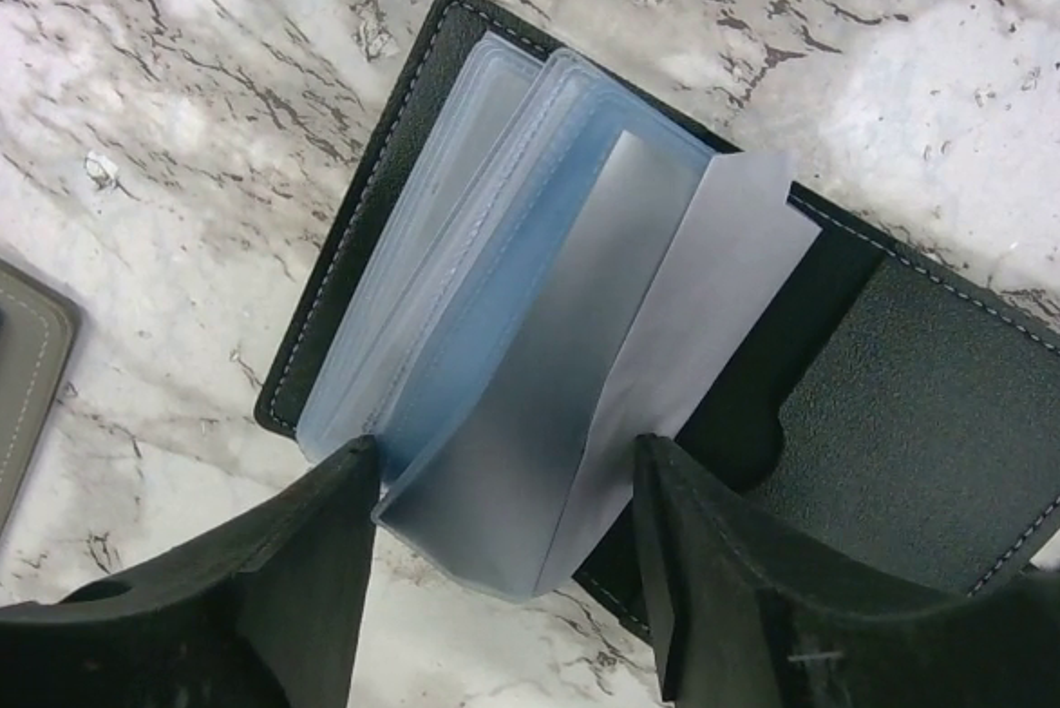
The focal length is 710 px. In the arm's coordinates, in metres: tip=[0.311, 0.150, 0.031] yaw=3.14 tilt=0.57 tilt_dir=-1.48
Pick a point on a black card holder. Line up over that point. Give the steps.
Black card holder: at (919, 430)
Where the gripper would land: (517, 453)
Offset right in the picture ≈ 0.085 m
Offset up in the picture ≈ 0.003 m
Picture right, in the arm's axes = (cos(yaw), sin(yaw)) = (cos(3.14), sin(3.14)) = (-1.000, 0.002)
Picture up, in the arm's axes = (-sin(yaw), cos(yaw)) = (-0.002, -1.000)
Move = offset right × picture right + offset up × picture up = 0.085 × (-1.000, 0.002) + 0.003 × (-0.002, -1.000) = (-0.085, -0.003) m
Target = tip + move = (0.311, 0.150) + (-0.085, -0.003) = (0.226, 0.147) m
Distance to move = √((-0.085)² + (-0.003)²) = 0.085 m
Lined up already (within 0.02 m)? 0.085 ≥ 0.02, so no
